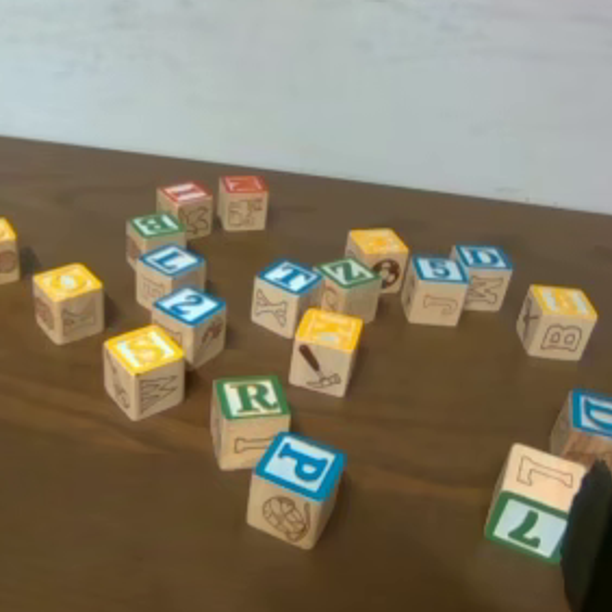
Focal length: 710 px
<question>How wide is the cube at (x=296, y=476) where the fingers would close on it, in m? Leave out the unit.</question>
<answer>0.033</answer>
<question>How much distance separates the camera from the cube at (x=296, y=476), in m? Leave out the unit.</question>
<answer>0.277</answer>
